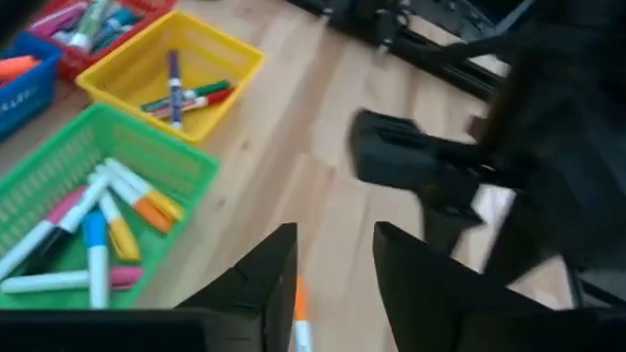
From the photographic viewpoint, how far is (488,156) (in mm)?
172

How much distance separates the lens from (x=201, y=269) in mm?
290

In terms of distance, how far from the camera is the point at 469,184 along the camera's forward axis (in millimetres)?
166

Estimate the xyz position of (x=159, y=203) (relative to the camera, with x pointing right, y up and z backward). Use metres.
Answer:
(-0.129, -0.023, -0.293)

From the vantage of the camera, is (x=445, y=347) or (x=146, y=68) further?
(x=146, y=68)

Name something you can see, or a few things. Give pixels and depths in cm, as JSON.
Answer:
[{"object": "green tray", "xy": [55, 186], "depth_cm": 26.2}]

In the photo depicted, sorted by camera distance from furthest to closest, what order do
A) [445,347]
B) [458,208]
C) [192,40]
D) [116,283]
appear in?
[192,40], [116,283], [458,208], [445,347]

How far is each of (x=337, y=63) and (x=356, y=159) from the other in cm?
40.3

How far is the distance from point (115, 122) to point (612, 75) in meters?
0.312

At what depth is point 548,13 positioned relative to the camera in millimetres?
148

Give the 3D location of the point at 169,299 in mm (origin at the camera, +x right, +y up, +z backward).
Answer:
(-111, -95, -269)

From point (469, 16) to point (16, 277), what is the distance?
242.4cm

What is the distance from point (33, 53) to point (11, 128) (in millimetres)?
67

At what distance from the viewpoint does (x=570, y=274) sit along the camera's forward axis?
17.44 inches

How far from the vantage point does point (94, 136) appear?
28.5cm

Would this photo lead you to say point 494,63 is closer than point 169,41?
No

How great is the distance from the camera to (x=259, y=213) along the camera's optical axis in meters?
0.340

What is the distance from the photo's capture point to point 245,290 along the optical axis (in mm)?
64
